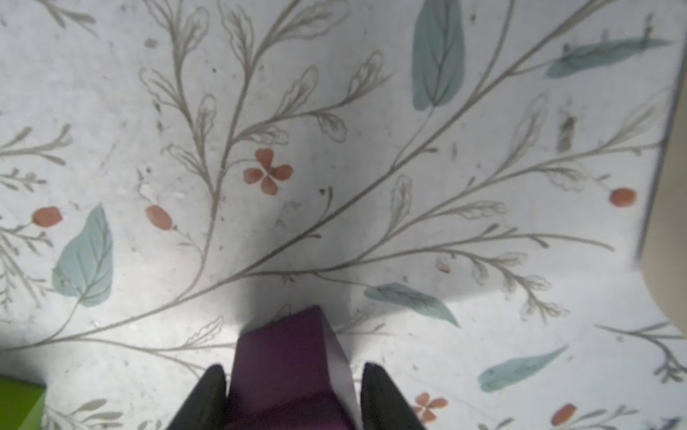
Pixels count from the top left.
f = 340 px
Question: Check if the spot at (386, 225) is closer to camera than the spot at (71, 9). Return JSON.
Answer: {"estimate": false}

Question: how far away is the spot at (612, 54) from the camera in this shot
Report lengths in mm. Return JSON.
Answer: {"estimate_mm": 91}

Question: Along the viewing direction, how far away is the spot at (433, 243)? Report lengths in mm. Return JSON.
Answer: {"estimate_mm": 106}

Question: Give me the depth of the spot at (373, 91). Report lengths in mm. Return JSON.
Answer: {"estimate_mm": 85}

